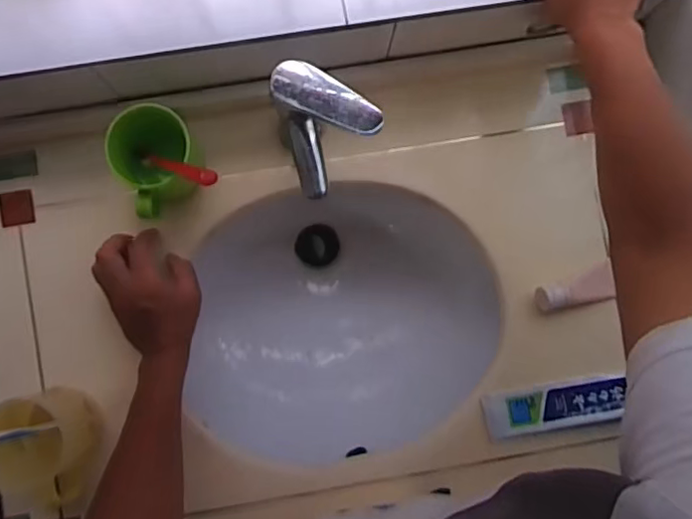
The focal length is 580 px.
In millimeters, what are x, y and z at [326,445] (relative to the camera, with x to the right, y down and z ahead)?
(-26, 251, 785)

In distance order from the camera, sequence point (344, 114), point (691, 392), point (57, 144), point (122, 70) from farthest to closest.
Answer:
point (57, 144) > point (122, 70) > point (344, 114) > point (691, 392)

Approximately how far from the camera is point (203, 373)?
2.471 ft

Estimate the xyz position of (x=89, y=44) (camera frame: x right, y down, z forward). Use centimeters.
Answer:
(-27.6, -23.2, 62.8)

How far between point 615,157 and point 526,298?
0.23 m

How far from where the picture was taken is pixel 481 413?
2.190 feet

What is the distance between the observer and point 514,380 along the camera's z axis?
0.67 m

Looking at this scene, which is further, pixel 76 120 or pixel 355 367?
pixel 355 367

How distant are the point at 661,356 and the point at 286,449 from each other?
548 mm

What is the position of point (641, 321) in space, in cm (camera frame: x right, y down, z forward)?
(19.2, 4.0, 37.8)

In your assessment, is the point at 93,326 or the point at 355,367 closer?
the point at 93,326

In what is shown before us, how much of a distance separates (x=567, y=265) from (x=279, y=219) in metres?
0.38

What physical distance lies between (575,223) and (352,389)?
36.6 centimetres

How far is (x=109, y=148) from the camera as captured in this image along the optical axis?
1.905ft

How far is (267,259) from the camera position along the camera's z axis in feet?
2.69

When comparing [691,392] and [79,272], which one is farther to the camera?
[79,272]

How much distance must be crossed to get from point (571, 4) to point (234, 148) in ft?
1.28

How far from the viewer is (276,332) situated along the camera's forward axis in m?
0.81

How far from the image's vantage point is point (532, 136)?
0.70 m

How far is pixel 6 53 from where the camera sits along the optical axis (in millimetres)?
572

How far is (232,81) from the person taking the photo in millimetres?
685

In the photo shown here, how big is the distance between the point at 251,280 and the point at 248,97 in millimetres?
250

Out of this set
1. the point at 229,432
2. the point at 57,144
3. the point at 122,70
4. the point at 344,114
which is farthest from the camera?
the point at 229,432
